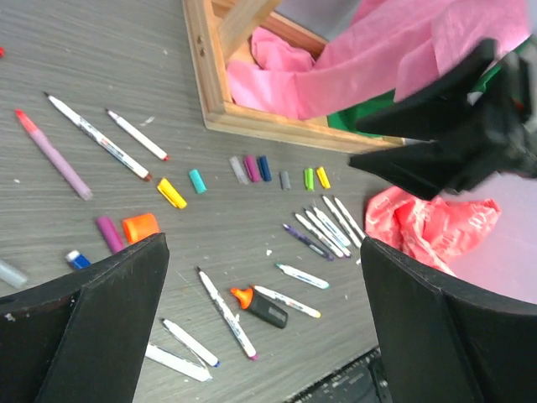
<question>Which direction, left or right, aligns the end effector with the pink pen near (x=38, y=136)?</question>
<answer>Left!</answer>
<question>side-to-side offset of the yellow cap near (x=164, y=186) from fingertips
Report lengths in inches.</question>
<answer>Probably 4.8in to the left.</answer>
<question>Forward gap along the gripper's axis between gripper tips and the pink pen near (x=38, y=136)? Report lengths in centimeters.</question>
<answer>Roughly 16.5cm ahead of the tips.</answer>
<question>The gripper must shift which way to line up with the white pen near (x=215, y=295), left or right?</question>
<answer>The white pen near (x=215, y=295)? left.</answer>
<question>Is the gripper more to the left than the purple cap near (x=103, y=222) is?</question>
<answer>nope</answer>
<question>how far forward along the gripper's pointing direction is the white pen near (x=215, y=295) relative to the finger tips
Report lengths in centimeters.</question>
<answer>8.1cm forward.</answer>
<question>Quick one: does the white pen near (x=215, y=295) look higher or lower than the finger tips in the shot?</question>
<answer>In the shot, the white pen near (x=215, y=295) appears lower than the finger tips.</answer>
